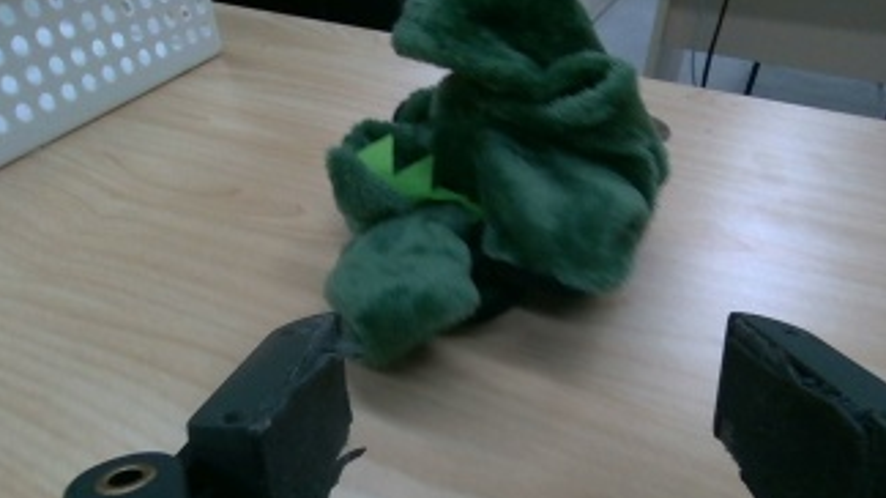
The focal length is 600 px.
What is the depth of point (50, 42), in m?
0.325
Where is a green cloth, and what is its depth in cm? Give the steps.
Location: (504, 181)
Opposite edges: (338, 200), (638, 98)
Size in pixels = √((638 − 338)² + (200 − 98)²) = 317 px
Actual size ≈ 11.6 cm
Distance = focal length × actual size ÷ size in pixels = 600 × 11.6 ÷ 317 = 22.0 cm
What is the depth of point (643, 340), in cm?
23.7
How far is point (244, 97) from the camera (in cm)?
39.3
